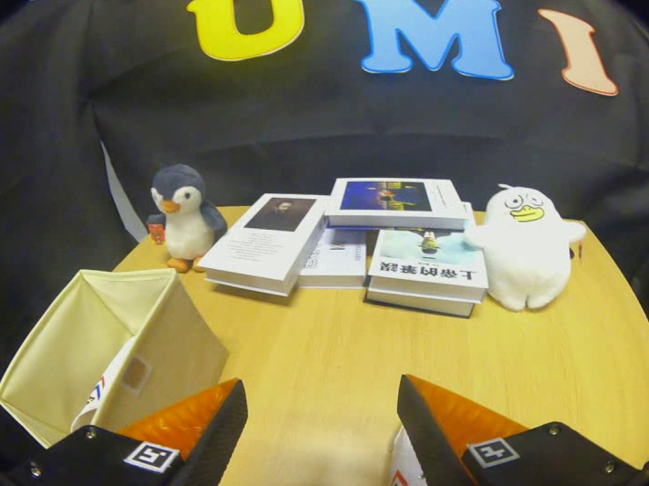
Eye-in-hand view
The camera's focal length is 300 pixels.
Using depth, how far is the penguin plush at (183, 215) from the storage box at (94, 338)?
about 12.0 in
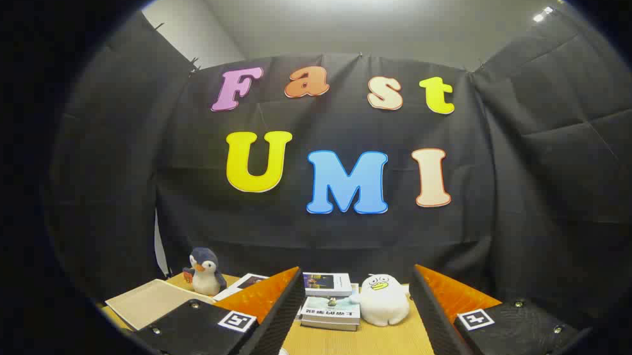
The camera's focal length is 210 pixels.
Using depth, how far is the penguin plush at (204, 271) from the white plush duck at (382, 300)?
about 22.9 in
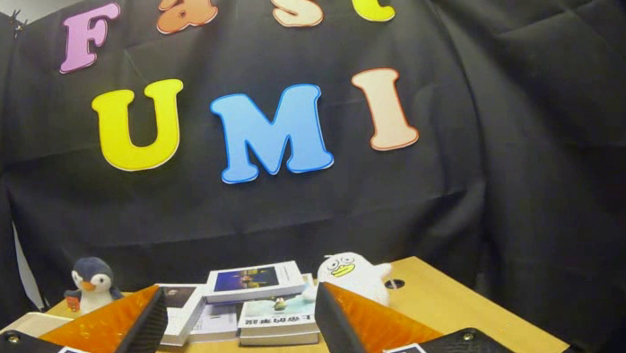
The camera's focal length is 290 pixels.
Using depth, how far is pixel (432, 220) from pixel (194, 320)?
about 32.3 in
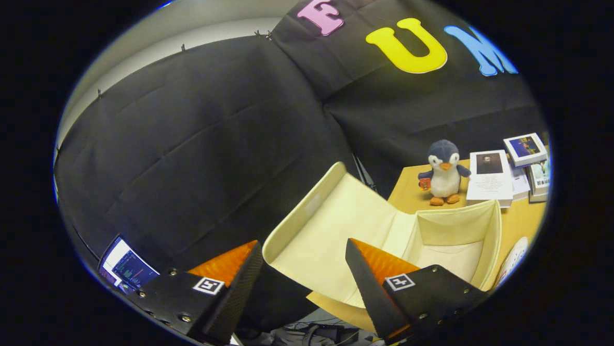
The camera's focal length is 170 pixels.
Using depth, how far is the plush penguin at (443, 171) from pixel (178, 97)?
about 41.9 in
